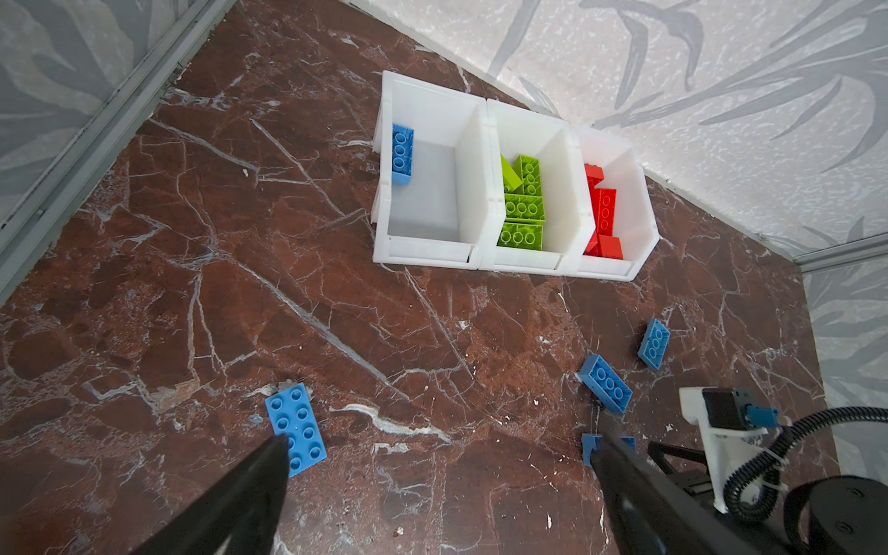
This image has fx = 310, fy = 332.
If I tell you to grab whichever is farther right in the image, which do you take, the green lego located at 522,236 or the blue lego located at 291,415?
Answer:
the green lego
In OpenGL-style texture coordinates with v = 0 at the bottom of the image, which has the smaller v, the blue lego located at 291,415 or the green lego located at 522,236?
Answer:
the blue lego
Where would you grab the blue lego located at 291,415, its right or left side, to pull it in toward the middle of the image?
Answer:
right
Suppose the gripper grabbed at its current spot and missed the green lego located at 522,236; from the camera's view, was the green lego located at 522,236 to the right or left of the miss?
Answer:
right
